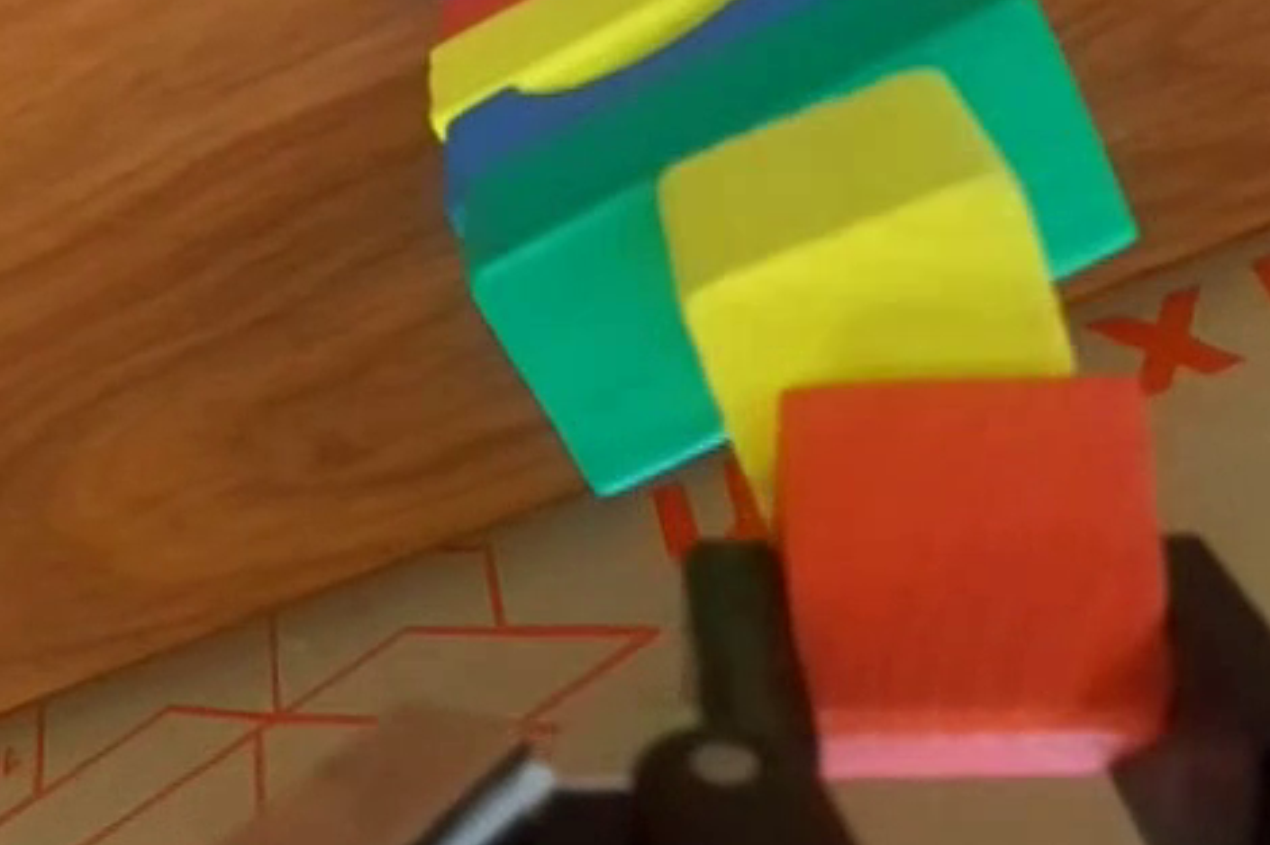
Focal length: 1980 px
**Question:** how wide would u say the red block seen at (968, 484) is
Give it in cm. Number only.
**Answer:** 3.0

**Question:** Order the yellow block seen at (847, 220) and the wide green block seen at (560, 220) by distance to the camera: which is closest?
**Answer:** yellow block

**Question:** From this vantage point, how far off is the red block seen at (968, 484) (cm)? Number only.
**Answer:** 16.2

